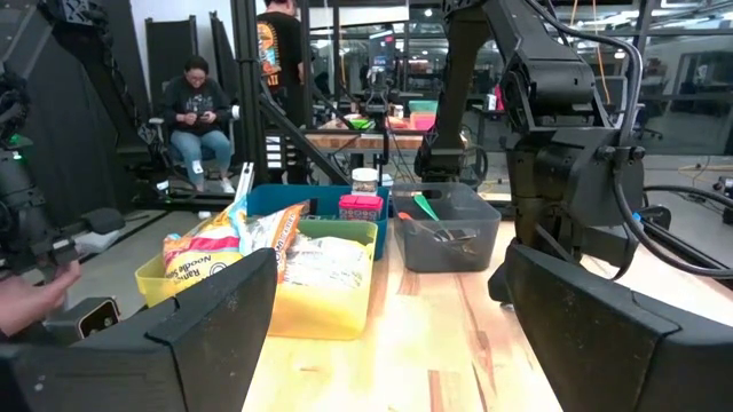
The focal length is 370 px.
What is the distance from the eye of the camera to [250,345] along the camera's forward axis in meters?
0.09

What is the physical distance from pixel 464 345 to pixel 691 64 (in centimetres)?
497.2

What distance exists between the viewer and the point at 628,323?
6.9 centimetres

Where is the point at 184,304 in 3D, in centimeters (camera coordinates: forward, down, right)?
(7.1, 1.9, -3.4)

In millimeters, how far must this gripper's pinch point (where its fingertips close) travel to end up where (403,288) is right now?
397

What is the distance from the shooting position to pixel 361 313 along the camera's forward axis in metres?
0.38

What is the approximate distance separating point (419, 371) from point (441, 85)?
18.07 inches

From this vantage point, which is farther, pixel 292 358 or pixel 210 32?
pixel 210 32

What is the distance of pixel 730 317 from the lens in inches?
16.90

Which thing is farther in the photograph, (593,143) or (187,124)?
(187,124)

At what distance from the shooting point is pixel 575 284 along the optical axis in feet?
0.28

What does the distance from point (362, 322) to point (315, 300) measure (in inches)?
2.26

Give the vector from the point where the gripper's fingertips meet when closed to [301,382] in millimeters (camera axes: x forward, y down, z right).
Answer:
(229, 144, -67)

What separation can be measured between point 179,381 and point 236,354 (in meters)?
0.02

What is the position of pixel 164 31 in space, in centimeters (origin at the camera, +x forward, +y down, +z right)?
(319.6, -149.4, -172.4)

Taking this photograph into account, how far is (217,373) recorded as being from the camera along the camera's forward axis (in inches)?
2.86

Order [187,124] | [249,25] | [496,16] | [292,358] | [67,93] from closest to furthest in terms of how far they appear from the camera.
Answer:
[292,358] < [496,16] < [249,25] < [67,93] < [187,124]

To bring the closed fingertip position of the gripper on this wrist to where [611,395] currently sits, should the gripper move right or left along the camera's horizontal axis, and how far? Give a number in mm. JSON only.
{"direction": "right", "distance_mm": 39}

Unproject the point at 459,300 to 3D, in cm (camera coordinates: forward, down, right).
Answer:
(46.6, 12.0, 12.0)

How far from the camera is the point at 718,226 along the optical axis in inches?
110.73

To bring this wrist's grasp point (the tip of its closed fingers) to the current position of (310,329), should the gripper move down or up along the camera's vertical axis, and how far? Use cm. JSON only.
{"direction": "down", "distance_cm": 11.0}

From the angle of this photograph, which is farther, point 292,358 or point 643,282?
point 643,282

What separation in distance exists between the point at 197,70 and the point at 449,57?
9.623 feet

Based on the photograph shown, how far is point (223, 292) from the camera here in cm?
7.7

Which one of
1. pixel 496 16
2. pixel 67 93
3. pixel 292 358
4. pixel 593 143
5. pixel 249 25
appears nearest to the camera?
pixel 593 143

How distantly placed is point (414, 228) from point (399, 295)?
9.0 centimetres

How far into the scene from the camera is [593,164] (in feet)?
0.91
